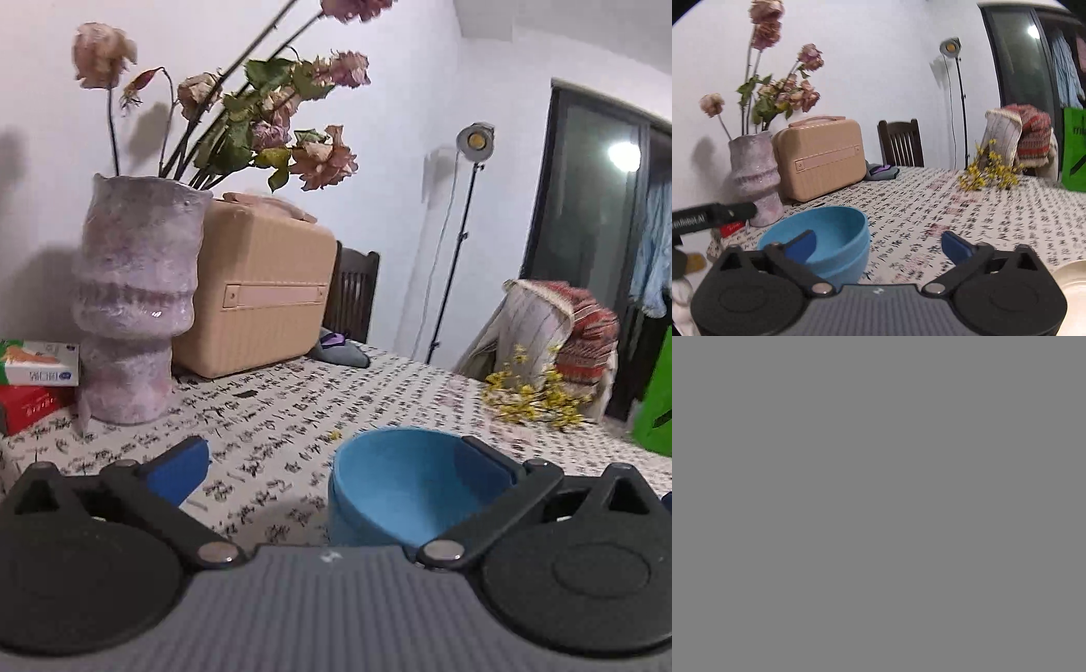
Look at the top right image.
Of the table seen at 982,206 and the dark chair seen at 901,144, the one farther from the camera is the dark chair.
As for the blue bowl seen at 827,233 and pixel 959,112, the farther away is pixel 959,112.
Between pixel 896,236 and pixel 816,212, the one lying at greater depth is pixel 896,236.
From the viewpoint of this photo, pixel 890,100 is 1.136 metres away.
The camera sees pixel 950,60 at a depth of 1.538 metres.
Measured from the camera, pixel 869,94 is 0.989 metres away.
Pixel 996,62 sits 1.439 metres from the camera.
